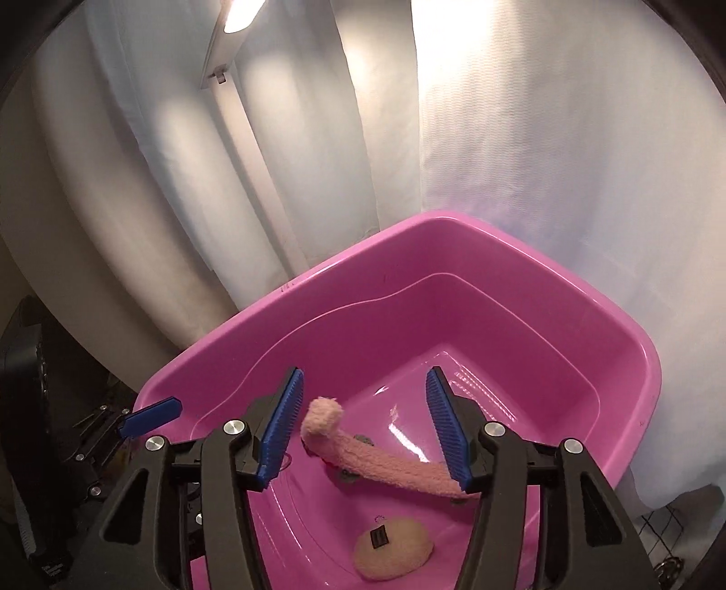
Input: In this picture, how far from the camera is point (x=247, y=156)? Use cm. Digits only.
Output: 28.8
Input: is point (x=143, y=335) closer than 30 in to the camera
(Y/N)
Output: Y
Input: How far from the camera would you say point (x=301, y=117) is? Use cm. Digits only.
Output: 27.9
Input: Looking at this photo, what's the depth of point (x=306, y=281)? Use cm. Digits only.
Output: 22.3
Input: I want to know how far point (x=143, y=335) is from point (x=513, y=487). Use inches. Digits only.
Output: 21.7
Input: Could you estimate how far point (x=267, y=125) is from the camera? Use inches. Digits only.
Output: 10.6
